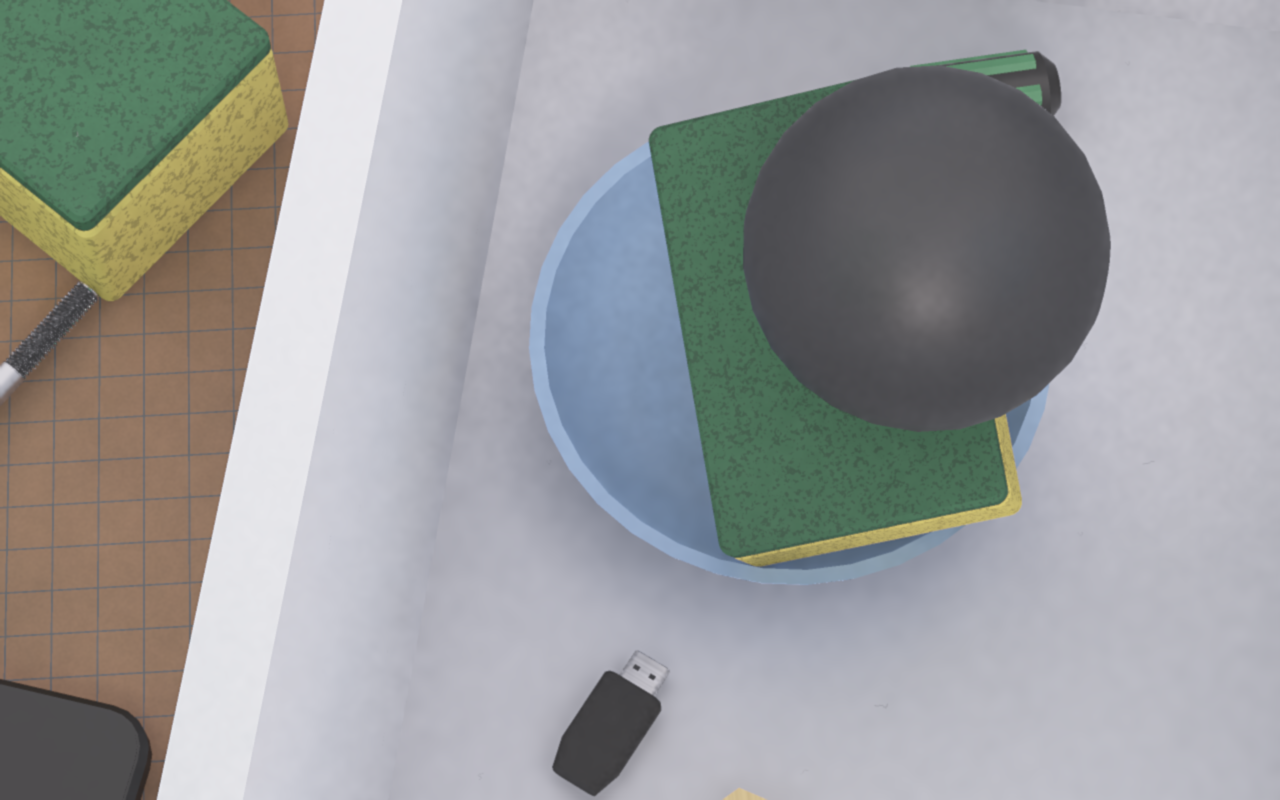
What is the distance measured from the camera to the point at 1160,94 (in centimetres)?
69.6

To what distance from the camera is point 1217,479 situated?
66.2cm

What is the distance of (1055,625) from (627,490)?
0.090 metres

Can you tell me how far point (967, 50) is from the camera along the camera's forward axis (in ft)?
2.297

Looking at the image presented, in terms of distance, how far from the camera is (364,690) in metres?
0.580

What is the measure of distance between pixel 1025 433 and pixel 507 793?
12.4 cm

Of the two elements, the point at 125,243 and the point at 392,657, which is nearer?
the point at 392,657

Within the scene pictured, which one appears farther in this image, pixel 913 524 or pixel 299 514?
pixel 913 524

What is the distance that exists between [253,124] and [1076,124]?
175 millimetres

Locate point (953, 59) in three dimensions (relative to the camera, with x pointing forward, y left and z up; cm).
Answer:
(69.9, -6.8, 7.4)

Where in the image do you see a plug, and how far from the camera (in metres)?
(610, 724), 0.634 metres

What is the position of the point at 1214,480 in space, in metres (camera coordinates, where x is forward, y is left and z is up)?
(0.662, -0.118, -0.016)

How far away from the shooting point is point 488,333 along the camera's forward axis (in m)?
0.675

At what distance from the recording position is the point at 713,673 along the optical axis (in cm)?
64.6

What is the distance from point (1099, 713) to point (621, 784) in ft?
0.315

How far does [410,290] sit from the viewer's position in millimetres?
570

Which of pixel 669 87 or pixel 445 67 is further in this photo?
pixel 669 87

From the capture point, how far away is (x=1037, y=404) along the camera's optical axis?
639mm
